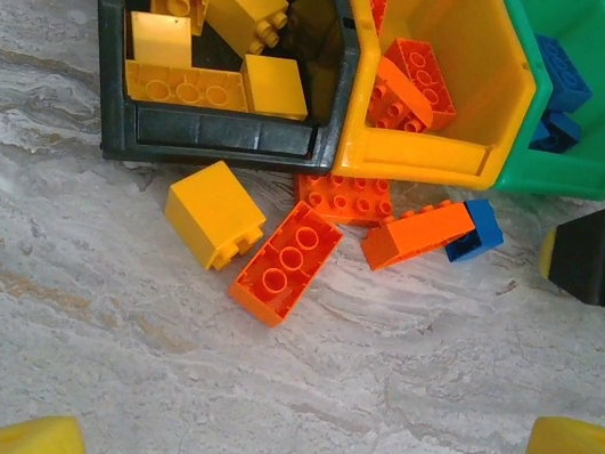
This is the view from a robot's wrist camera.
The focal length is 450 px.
> With this view, which vertical direction should the gripper go to avoid bumping into the blue brick @ (572, 91)?
Down
> For the yellow-orange bin @ (471, 34) to end up at the blue brick @ (572, 91), does it shift right or left?
Right
> Using the blue brick @ (572, 91) as the anchor, which vertical direction in the image is the orange brick @ (425, 230)? Answer up or down.
Down
> Horizontally in the frame, is the orange brick @ (425, 230) to the right or left of the hand?
Right
> Gripper should approach the yellow-orange bin @ (471, 34). Up or down in the image?
Up
